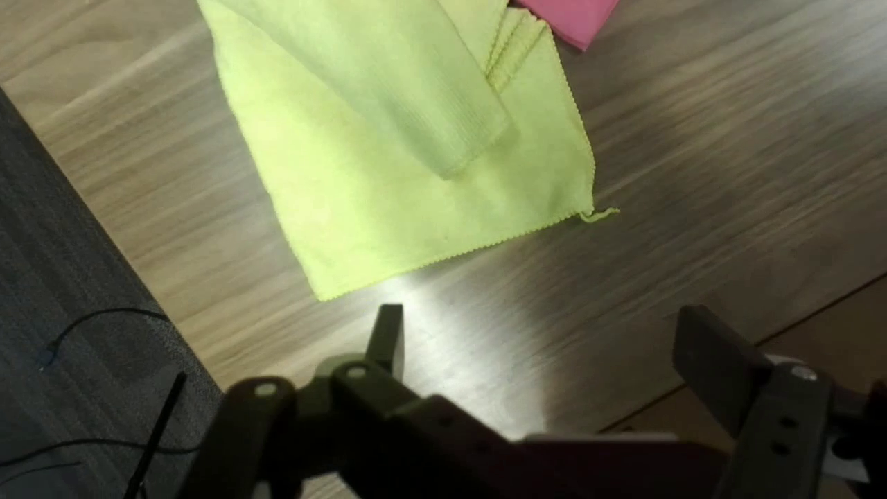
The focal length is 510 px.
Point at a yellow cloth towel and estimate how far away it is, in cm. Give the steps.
Pixel: (380, 219)
Endpoints: (251, 153), (558, 60)
Apparent size = sqrt((558 - 251)^2 + (153 - 60)^2) = 321 px
True size: about 15.7 cm
Distance = focal length * true size / apparent size = 510 * 15.7 / 321 = 24.9 cm
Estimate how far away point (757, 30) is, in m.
0.253
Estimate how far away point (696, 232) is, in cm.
27.2
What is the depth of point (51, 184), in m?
0.972
